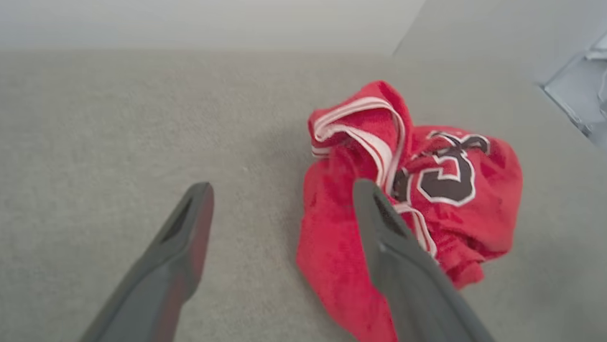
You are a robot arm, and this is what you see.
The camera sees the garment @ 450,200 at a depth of 24.3 cm.
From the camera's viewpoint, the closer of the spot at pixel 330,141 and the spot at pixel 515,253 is the spot at pixel 330,141.
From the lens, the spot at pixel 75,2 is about 44.9 cm away.
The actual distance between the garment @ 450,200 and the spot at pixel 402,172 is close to 3.8 cm.
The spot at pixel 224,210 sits 29.4 cm from the camera.
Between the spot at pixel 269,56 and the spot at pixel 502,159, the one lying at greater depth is the spot at pixel 269,56.
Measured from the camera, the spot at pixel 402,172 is 26.3 cm away.
